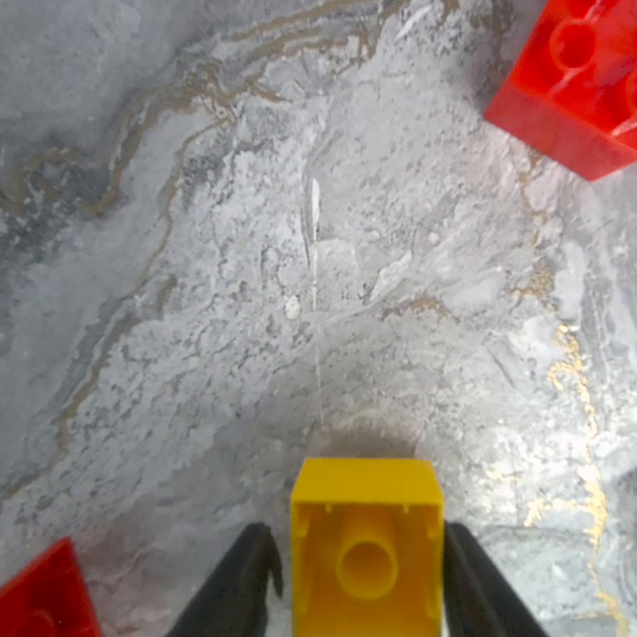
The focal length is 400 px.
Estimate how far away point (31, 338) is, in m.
0.104
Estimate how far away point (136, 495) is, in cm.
10.6
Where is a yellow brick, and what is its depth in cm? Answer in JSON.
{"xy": [364, 503], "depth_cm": 8.3}
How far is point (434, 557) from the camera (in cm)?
8.3
